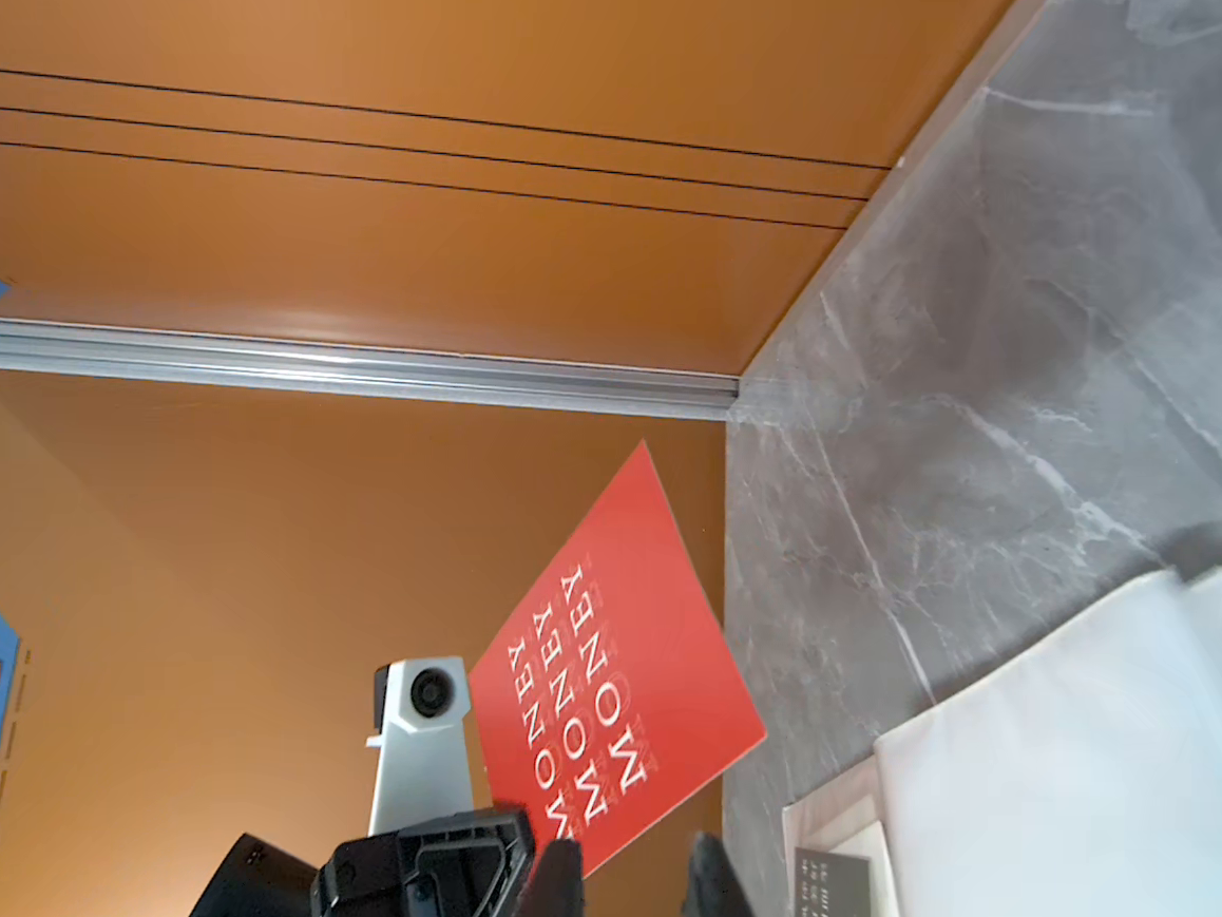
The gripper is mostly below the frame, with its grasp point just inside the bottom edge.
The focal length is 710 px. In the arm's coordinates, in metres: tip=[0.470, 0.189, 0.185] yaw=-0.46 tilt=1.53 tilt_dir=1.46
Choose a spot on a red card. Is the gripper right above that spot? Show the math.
Red card: at (605, 684)
Going straight down, the gripper lands: right of the picture
Error right in the picture ~ -0.103 m
Error up in the picture ~ 0.079 m
Picture right, in the arm's axes = (cos(yaw), sin(yaw)) = (cos(-0.46), sin(-0.46)) = (0.896, -0.444)
Picture up, in the arm's axes = (-sin(yaw), cos(yaw)) = (0.444, 0.896)
Move = error right * picture right + error up * picture up = -0.103 * (0.896, -0.444) + 0.079 * (0.444, 0.896) = (-0.057, 0.117) m
New position = tip + move = (0.470, 0.189) + (-0.057, 0.117) = (0.413, 0.306) m
Length of the move = sqrt((-0.057)**2 + 0.117**2) = 0.130 m
Lined up (within 0.02 m)? 0.130 >= 0.02, so no
